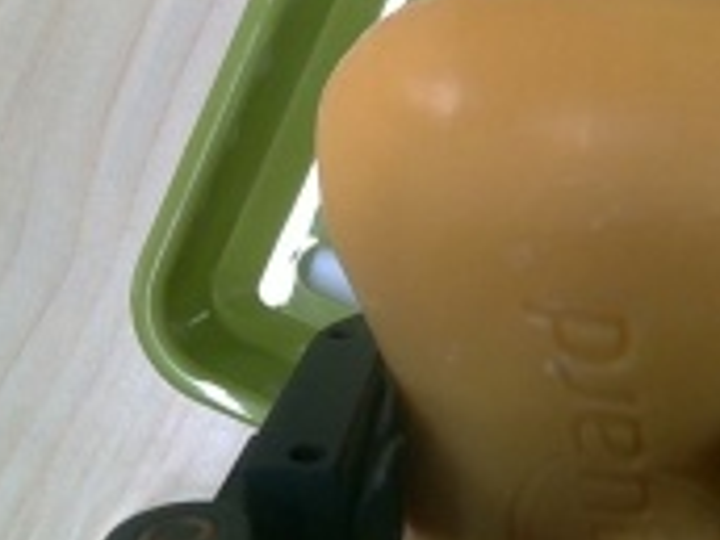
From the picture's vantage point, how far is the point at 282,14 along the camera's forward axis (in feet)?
0.576

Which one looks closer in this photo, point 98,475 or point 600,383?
point 600,383

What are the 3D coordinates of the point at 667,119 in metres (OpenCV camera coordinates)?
(0.024, -0.012, 0.067)

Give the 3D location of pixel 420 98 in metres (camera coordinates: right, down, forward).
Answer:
(0.005, -0.014, 0.073)

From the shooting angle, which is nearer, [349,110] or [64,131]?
[349,110]

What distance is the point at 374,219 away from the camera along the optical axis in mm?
78

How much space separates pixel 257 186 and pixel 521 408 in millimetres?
125

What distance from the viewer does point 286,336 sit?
20.3 cm

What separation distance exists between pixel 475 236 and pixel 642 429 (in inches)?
0.91

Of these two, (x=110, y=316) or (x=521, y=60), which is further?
(x=110, y=316)

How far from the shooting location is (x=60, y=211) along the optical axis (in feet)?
0.722

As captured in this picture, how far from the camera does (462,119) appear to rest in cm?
7.1

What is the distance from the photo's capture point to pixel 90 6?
0.213 metres

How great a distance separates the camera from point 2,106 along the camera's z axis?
21.9cm

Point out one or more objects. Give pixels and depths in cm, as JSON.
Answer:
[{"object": "orange soap bar", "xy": [609, 324], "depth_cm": 7.3}]

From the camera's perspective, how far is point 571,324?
74mm

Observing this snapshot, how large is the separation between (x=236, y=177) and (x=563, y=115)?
0.417 feet
